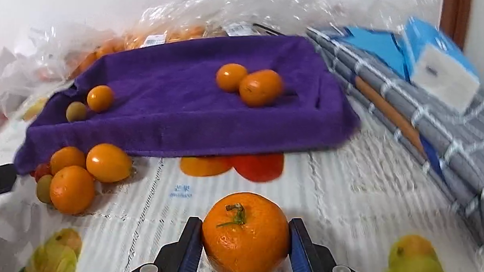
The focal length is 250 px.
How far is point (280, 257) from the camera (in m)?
0.102
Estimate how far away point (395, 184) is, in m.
0.162
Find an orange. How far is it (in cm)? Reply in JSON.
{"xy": [245, 233], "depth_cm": 9.9}
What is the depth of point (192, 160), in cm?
19.6
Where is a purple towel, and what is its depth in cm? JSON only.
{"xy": [179, 119], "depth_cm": 17.8}
